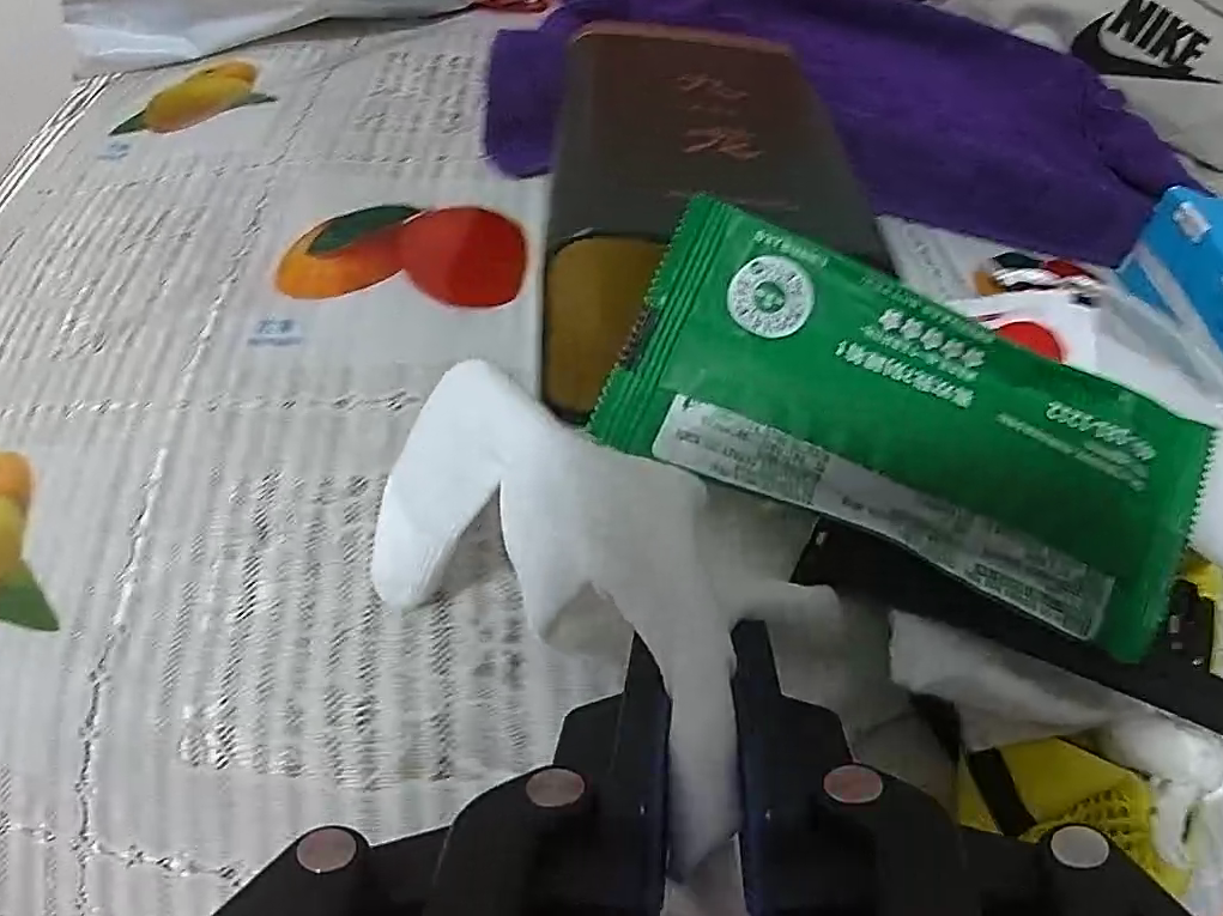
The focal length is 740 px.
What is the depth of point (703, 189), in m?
0.155
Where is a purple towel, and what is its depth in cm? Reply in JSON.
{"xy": [1004, 173], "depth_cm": 26.2}
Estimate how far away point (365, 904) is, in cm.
6.0
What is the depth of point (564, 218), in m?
0.147
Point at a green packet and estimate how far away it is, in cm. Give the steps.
Location: (778, 366)
Endpoints: (871, 530), (964, 317)
Span in pixels = sqrt((964 - 871)^2 + (530 - 317)^2) = 232 px
Actual span: about 4.4 cm
Distance = focal length * actual span / span in pixels = 740 * 4.4 / 232 = 14.0 cm
